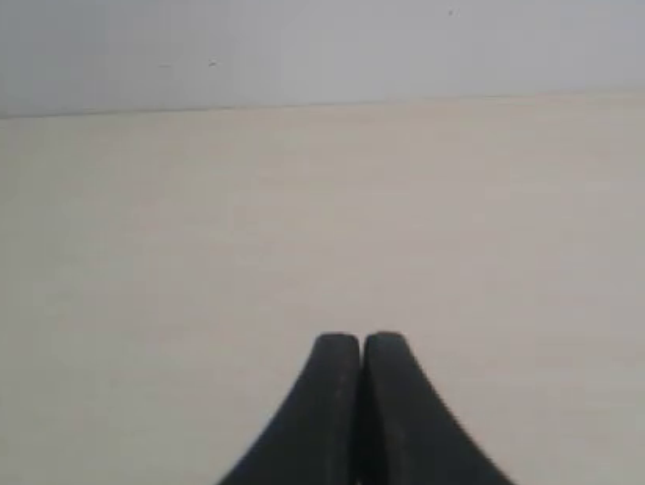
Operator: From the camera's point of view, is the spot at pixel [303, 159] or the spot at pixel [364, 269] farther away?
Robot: the spot at pixel [303, 159]
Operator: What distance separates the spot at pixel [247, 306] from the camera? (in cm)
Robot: 47.8 centimeters
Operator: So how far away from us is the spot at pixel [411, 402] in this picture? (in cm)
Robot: 9.5 centimeters
